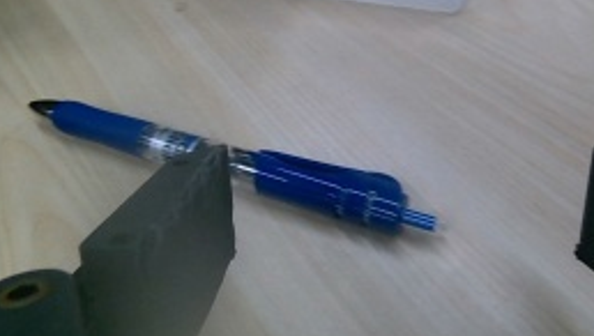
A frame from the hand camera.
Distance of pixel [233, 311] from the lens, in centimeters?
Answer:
13.6 cm
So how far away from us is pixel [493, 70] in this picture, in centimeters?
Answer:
16.0 cm
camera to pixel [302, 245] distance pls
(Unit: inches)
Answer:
5.6 in
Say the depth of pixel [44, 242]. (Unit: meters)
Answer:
0.163 m
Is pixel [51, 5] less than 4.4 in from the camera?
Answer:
no
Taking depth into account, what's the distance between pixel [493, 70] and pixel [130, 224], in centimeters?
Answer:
13.1 cm
